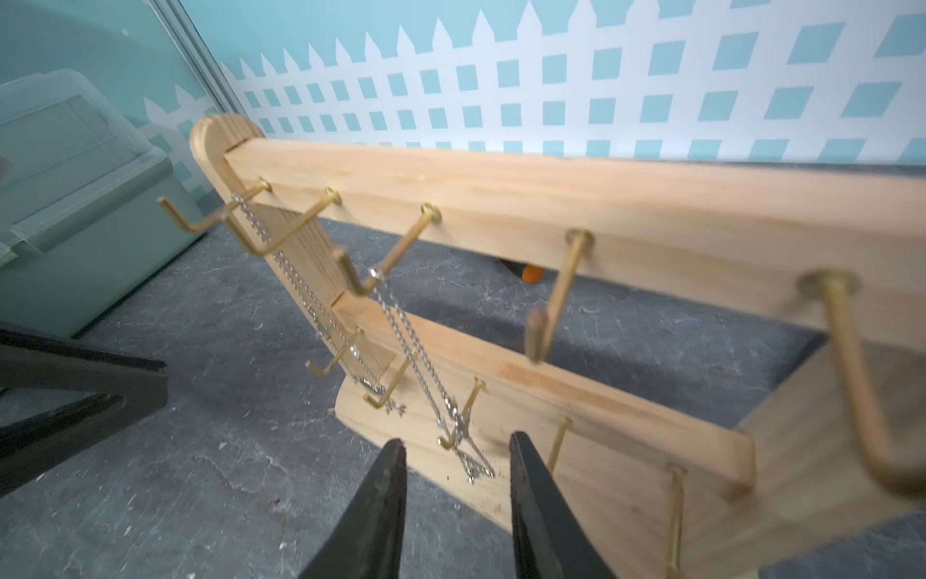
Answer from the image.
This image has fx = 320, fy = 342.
| the jewelry display stand at pixel column 500, row 185 in-plane end effector correction (inches; positive means left and up) | (0, 3) |
